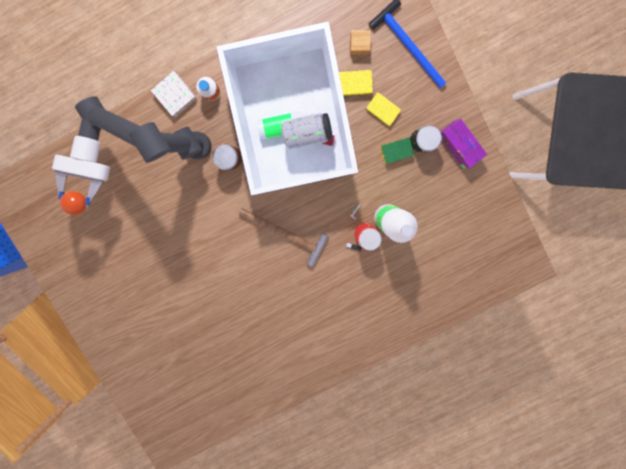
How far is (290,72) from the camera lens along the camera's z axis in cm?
146.0

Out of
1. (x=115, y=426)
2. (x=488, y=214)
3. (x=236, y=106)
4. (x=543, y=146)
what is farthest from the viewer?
(x=115, y=426)

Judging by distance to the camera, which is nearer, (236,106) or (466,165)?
(236,106)

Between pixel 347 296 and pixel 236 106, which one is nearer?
pixel 236 106

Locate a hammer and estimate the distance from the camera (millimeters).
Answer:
(289, 235), 1511 millimeters

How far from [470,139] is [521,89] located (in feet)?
3.585

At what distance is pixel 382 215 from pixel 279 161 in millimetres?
377

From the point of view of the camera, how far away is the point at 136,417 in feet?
5.328

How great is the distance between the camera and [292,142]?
136.3 centimetres

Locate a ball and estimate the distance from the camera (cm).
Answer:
[72, 202], 124.3 cm

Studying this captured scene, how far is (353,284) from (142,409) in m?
0.848

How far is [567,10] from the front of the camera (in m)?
2.232

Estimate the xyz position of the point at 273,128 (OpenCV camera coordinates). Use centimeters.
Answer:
(-12.0, -32.2, 142.5)

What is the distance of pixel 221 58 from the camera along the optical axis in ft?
4.083

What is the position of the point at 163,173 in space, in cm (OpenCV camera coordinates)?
(-47.8, -19.6, 150.4)

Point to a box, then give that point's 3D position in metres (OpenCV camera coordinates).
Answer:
(174, 94), at (-0.422, -0.428, 1.433)

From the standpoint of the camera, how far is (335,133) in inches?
58.58

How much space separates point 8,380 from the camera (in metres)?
1.828

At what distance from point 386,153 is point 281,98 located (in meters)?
0.374

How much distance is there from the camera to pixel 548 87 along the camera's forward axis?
1.953 m

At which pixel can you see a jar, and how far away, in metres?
[368, 236], 1.403 metres
